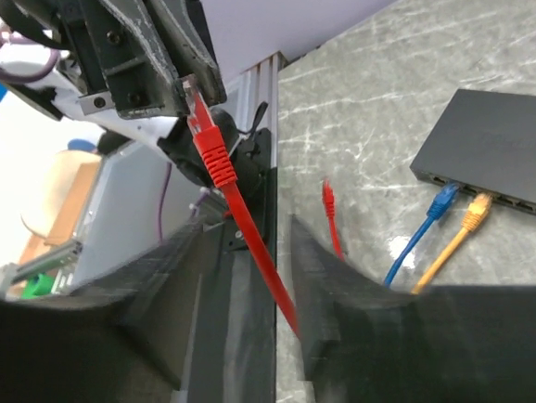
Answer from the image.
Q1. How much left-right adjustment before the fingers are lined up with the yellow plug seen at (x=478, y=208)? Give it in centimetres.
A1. 19.3 to the right

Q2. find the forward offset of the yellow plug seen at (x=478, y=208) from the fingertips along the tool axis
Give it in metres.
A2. 0.098

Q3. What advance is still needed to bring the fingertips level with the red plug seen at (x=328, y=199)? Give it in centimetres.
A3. 15.1

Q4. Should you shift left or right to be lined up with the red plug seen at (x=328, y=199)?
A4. right

